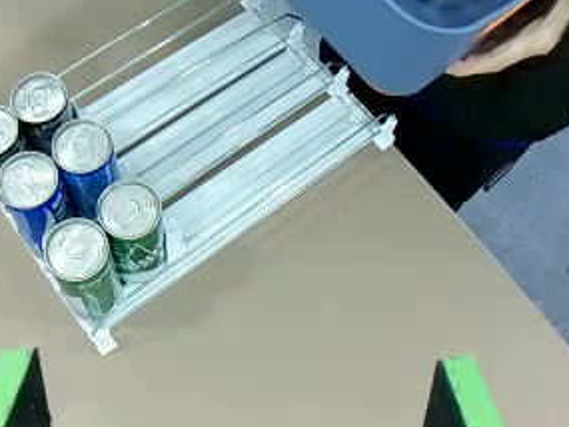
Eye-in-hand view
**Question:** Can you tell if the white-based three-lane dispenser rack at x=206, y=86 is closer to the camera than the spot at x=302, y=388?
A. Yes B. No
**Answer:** B

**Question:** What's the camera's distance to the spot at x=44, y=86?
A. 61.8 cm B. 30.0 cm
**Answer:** A

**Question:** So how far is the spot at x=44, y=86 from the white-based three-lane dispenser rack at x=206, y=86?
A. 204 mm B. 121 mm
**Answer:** A

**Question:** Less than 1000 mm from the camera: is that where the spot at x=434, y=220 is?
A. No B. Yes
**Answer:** B

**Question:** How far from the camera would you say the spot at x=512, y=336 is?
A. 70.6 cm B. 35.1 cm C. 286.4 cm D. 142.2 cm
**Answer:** A

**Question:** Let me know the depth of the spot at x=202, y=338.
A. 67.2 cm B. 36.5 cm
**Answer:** A

